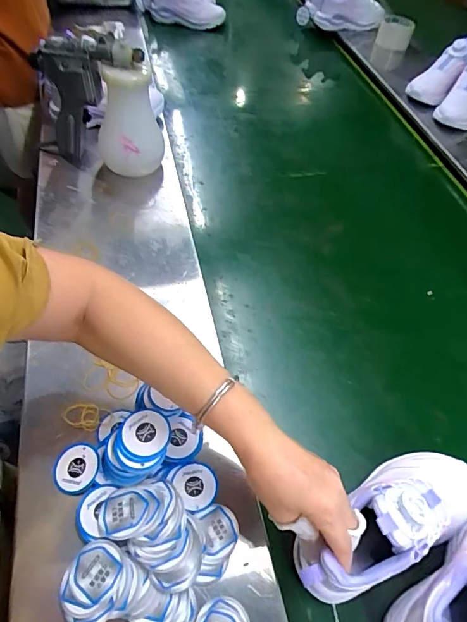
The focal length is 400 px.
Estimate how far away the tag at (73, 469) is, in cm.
41.4
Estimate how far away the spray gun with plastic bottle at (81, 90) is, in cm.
64.4
